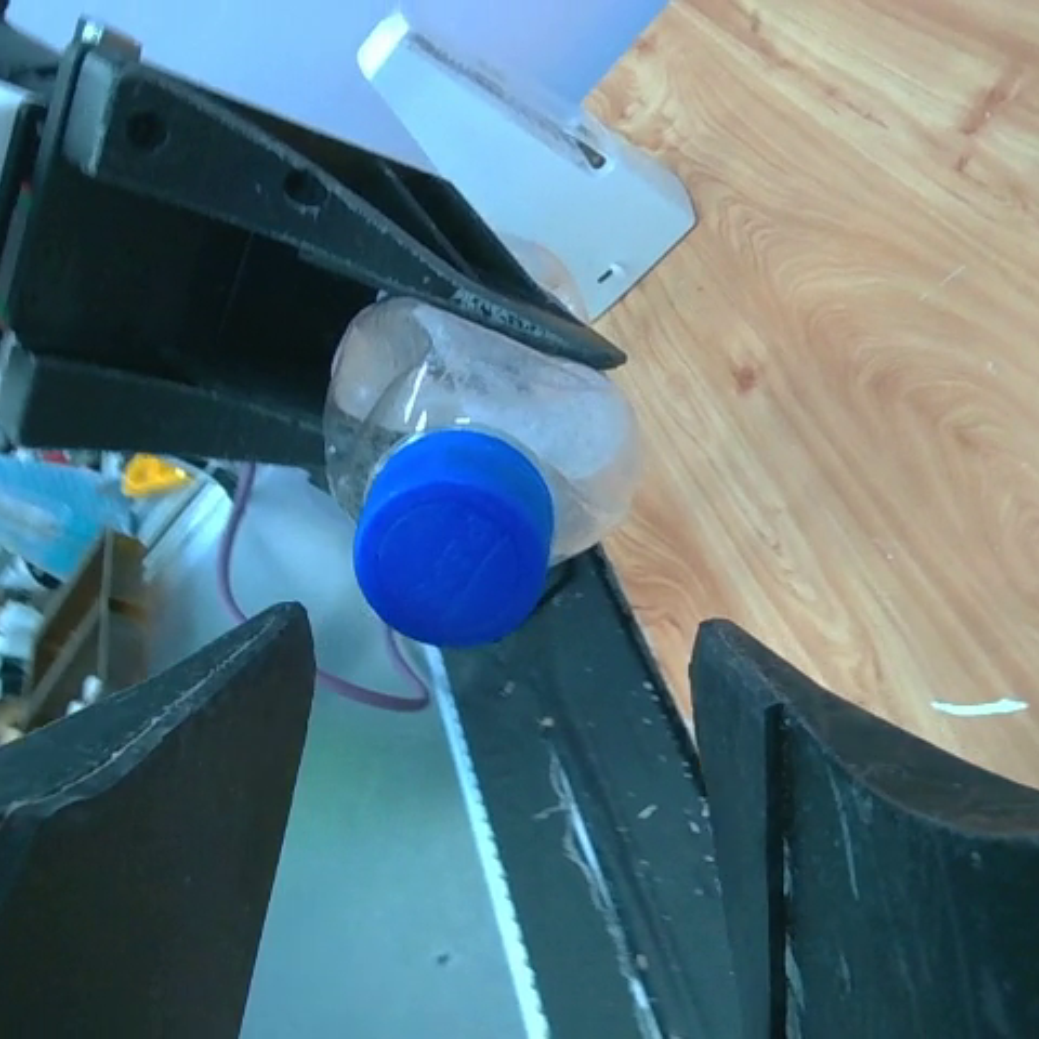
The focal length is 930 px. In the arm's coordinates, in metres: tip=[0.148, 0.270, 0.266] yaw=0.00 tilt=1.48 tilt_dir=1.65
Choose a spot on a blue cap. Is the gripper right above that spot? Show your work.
Blue cap: pixel (453, 535)
Going straight down, the gripper lands at: (1029, 875)
Error right in the picture ~ 0.009 m, ignoring height (the point only appears left of the landing spot because of the viewpoint)
Error up in the picture ~ 0.005 m
Picture right, in the arm's axes = (cos(yaw), sin(yaw)) = (cos(0.00), sin(0.00)) = (1.000, 0.000)
Picture up, in the arm's axes = (-sin(yaw), cos(yaw)) = (0.000, 1.000)
Move = error right * picture right + error up * picture up = 0.009 * (1.000, 0.000) + 0.005 * (0.000, 1.000) = (0.009, 0.005) m
Goal = tip + move = (0.148, 0.270) + (0.009, 0.005) = (0.157, 0.275) m
Distance to move = sqrt(0.009**2 + 0.005**2) = 0.010 m
Lined up (within 0.02 m)? 0.010 < 0.02, so yes
